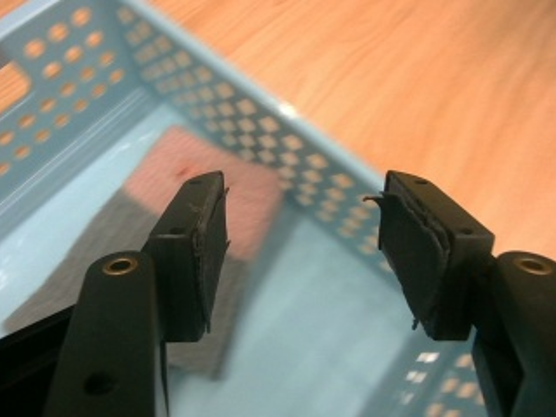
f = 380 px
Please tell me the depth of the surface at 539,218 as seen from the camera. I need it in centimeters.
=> Roughly 24.5 centimeters from the viewpoint.
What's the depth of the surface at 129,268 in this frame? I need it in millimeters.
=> It's 73 millimeters away.
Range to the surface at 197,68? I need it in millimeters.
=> The depth is 199 millimeters.
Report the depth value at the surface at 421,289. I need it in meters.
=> Looks like 0.087 meters.
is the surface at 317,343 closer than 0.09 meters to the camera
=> No.
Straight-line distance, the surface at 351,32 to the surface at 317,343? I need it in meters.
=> I get 0.234 meters.
